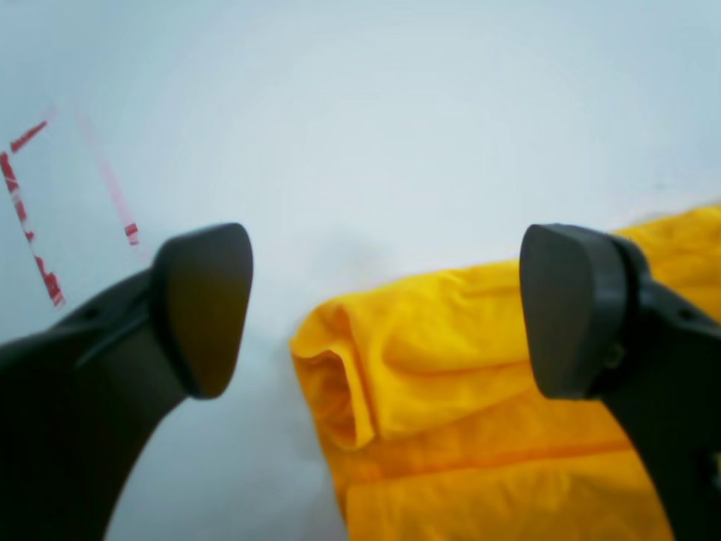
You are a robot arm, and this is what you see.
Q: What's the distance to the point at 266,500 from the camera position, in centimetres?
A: 24.7 centimetres
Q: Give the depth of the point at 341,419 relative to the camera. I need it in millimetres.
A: 217 millimetres
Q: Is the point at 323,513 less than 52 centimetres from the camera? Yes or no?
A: yes
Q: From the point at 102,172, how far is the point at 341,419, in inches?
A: 9.7 inches
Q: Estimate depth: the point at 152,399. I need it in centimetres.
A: 7.6 centimetres
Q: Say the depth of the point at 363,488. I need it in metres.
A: 0.204 metres
